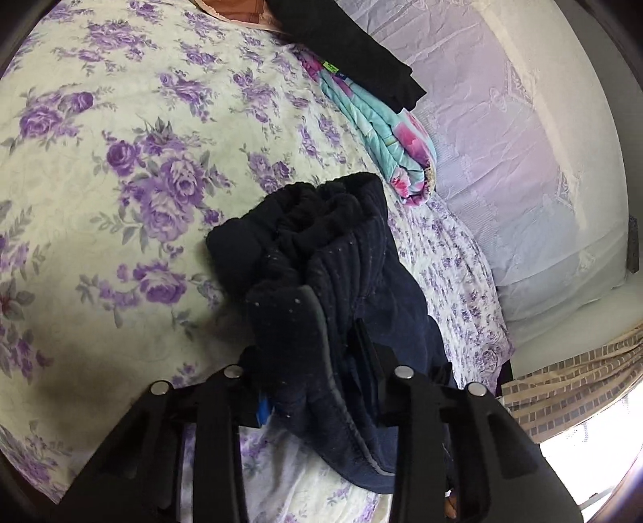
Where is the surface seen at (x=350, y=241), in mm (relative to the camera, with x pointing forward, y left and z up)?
(105, -14, 10)

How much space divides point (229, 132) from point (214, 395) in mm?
155

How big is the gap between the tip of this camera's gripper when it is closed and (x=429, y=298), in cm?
37.8

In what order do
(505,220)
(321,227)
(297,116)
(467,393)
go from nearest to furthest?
(467,393) < (321,227) < (297,116) < (505,220)

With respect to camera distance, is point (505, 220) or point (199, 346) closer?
point (199, 346)

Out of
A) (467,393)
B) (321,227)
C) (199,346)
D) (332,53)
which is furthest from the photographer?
(332,53)

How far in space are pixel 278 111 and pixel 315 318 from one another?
219mm

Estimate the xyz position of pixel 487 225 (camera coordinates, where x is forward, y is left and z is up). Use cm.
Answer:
(76.3, -63.7, 14.8)

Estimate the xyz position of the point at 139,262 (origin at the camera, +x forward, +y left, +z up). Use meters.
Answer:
(0.075, 0.066, 0.001)

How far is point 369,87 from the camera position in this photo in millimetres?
382

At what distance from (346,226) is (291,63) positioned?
38.2 cm

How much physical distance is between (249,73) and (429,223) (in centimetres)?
65.7

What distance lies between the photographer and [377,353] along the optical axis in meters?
0.088

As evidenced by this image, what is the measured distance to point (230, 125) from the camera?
14.7cm

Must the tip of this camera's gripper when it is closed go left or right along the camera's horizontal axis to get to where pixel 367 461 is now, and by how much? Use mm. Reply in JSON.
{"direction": "right", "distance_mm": 24}

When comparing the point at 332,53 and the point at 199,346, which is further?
the point at 332,53

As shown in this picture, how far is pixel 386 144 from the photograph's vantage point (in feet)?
1.401

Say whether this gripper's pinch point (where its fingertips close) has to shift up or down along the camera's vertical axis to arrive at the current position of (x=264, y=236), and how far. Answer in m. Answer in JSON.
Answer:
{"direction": "up", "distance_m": 0.048}

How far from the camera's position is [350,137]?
371mm

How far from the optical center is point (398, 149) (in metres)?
0.426

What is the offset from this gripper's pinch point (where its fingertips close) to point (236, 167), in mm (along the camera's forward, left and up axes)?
(9, 50, 95)

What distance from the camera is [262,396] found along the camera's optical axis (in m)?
0.072

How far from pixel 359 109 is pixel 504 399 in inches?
44.14

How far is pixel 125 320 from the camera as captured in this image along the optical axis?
65 mm

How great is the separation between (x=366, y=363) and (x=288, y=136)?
0.665 feet

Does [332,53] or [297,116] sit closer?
[297,116]

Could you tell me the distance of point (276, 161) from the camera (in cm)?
17.8
